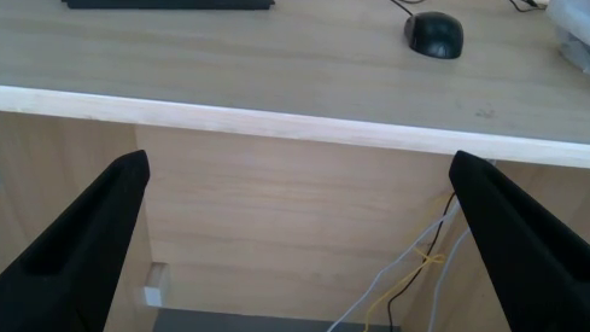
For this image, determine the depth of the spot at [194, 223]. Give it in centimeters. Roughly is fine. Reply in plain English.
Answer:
The depth of the spot at [194, 223] is 91 cm.
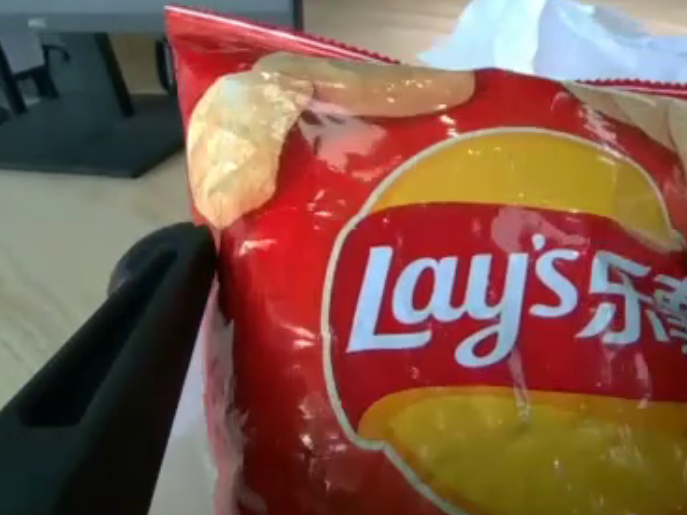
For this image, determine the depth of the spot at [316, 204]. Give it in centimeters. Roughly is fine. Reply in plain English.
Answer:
The depth of the spot at [316, 204] is 11 cm.
